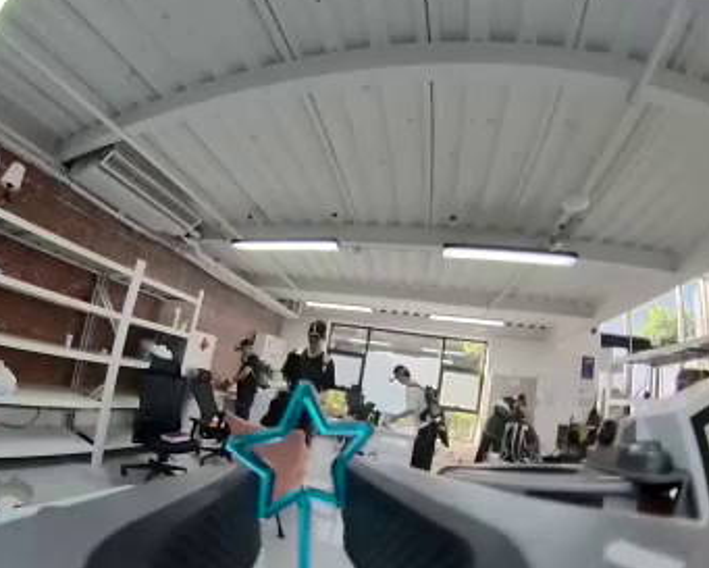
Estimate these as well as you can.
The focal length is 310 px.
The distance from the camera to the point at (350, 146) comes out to 7 ft.
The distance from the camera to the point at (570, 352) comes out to 18 ft.
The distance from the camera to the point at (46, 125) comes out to 6 ft.
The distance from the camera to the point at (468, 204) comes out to 9 ft.
